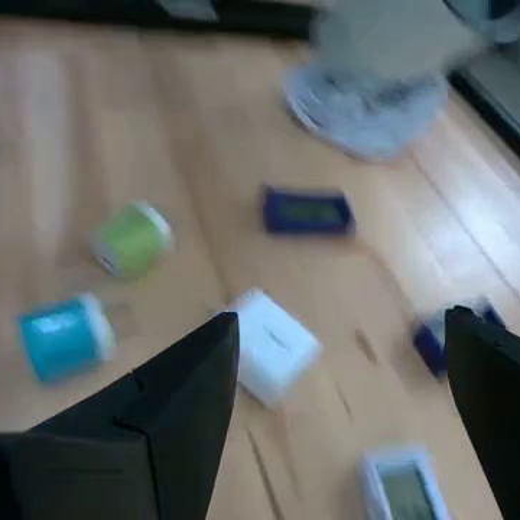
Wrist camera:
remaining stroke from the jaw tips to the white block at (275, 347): 11 centimeters
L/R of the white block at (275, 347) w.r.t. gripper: left
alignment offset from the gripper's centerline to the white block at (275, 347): left 3 centimeters / down 7 centimeters
